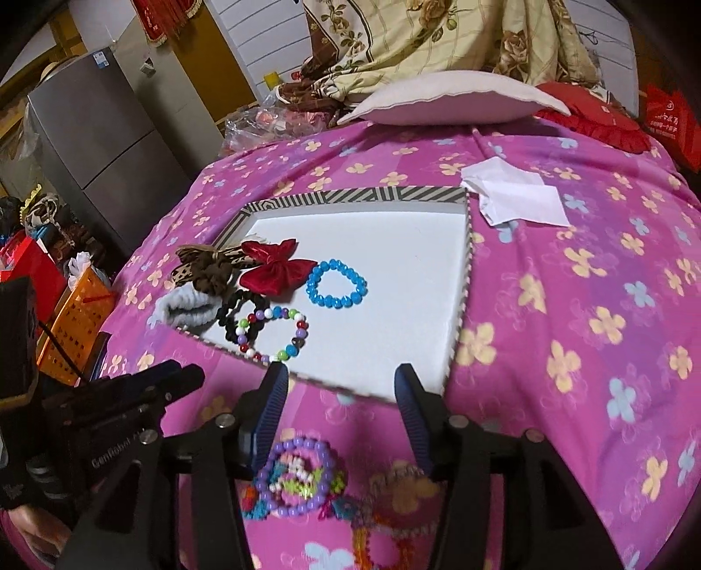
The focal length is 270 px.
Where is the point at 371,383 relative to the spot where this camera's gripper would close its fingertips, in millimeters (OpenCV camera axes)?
(24, 28, 70)

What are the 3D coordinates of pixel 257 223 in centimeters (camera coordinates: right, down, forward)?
(-13.2, -12.4, 41.2)

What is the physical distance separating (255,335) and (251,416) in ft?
0.63

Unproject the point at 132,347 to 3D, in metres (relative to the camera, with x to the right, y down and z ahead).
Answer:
(-0.346, 0.080, 0.350)

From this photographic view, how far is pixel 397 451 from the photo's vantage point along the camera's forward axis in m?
0.16

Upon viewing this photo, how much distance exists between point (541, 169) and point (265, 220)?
17.63 inches

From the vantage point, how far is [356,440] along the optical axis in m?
0.18

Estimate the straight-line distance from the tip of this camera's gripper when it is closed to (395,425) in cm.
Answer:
8.0

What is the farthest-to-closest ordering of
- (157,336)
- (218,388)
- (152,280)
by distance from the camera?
1. (152,280)
2. (157,336)
3. (218,388)

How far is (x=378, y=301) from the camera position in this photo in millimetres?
243

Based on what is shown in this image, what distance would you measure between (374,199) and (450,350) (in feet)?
0.68

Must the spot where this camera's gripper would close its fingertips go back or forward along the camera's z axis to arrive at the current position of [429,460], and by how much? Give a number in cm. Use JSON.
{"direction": "back", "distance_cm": 6.2}

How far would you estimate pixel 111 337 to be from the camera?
15.48 inches

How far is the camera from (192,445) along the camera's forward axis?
6.7cm

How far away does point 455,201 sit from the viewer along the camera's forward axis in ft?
0.86

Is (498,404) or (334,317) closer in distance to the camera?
(498,404)

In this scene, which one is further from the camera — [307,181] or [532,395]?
[307,181]

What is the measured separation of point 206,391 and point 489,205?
0.37m

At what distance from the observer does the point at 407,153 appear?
16.07 inches

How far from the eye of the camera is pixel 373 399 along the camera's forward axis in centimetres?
16.2

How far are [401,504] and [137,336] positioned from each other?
0.45m

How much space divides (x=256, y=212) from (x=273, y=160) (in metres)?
0.29

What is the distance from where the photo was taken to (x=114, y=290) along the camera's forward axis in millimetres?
544

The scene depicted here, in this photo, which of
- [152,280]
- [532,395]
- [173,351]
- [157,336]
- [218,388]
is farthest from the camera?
[152,280]

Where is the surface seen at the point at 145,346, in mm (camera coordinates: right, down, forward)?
(-300, 72, 336)

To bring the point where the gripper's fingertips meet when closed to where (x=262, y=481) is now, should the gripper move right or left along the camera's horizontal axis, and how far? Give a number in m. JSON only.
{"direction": "left", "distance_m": 0.059}

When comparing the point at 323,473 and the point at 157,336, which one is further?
the point at 157,336
